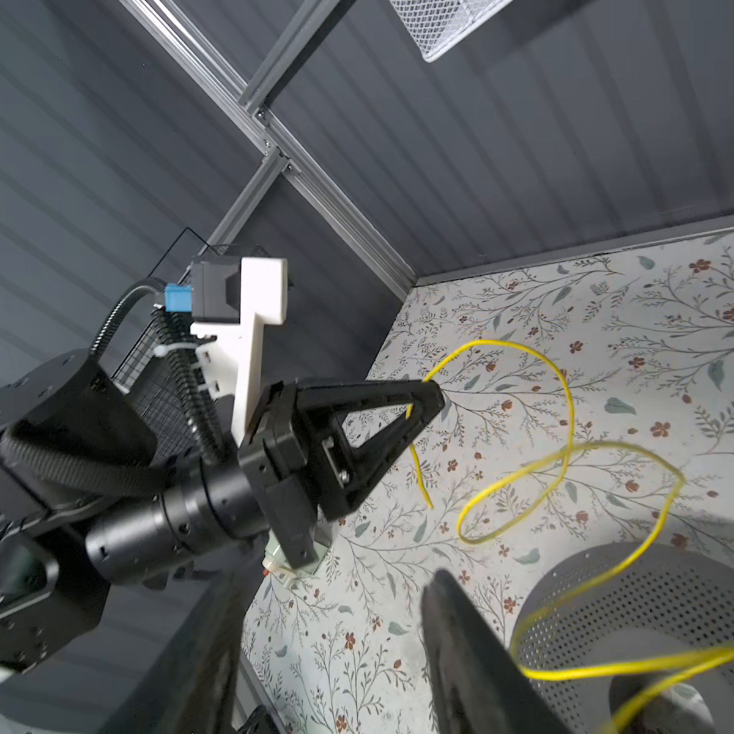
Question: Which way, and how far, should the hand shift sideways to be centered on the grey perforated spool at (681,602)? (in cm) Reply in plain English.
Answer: To line the gripper up with the grey perforated spool at (681,602), it needs to move 23.6 centimeters to the right.

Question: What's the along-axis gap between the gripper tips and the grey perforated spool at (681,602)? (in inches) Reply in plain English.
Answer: The gripper's remaining advance to be level with the grey perforated spool at (681,602) is 4.5 inches.

